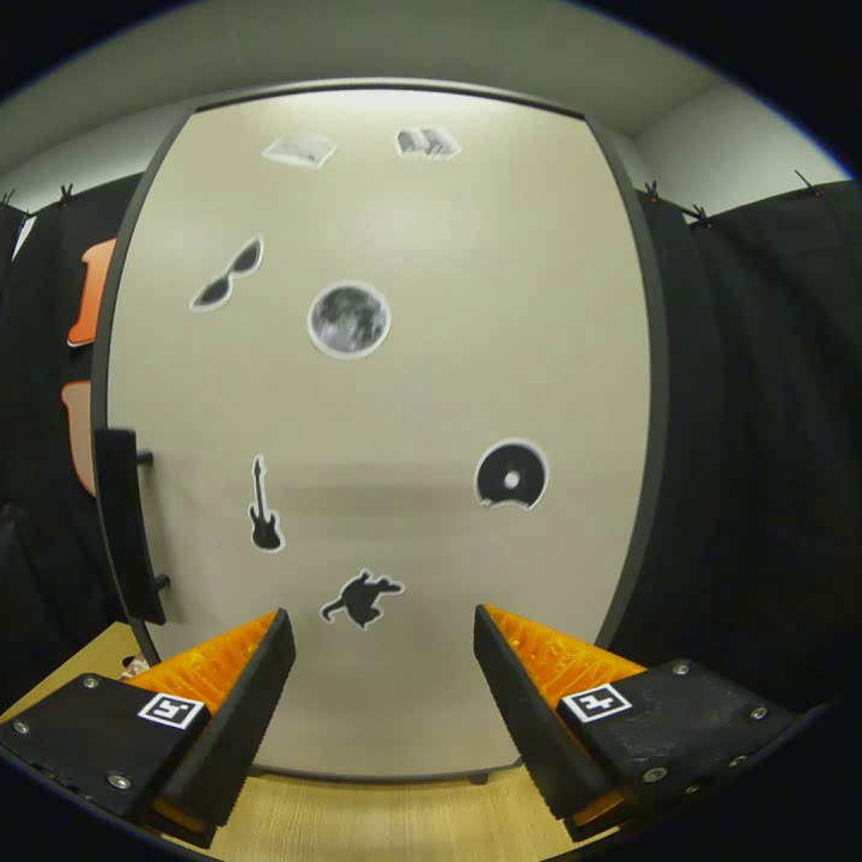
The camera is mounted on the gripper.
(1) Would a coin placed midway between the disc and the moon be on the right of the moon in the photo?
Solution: yes
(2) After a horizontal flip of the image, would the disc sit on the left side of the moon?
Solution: yes
